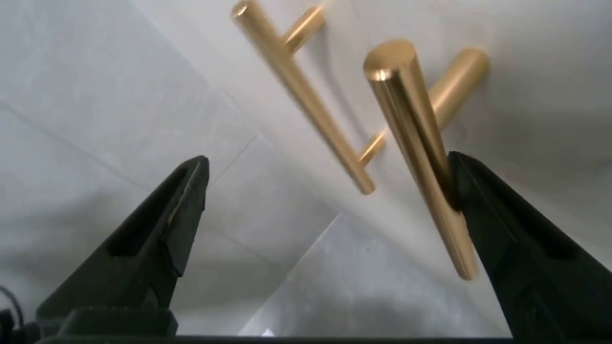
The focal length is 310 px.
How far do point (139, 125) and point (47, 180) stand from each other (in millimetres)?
142

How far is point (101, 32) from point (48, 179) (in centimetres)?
21.6

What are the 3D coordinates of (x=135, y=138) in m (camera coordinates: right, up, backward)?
(-0.253, 0.049, -0.462)

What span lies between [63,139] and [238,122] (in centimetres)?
24.7

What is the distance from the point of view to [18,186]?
0.419 m

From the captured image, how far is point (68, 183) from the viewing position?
17.58 inches

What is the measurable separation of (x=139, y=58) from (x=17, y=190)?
24.6cm

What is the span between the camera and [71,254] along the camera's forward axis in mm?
503

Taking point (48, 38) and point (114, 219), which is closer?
point (48, 38)

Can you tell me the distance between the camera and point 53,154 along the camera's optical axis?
0.418 meters

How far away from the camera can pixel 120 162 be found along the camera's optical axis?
468 millimetres

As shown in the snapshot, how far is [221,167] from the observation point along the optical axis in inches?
22.35

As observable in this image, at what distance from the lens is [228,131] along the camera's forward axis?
0.538 meters

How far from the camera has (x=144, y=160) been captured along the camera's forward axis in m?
0.485

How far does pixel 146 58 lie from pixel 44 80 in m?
0.120

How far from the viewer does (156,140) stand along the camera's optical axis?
48.0 cm

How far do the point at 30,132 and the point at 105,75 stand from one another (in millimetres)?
118

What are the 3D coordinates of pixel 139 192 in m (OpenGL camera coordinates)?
(-0.270, -0.035, -0.505)

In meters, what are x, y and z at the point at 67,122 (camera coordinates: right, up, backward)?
(-0.315, 0.064, -0.410)
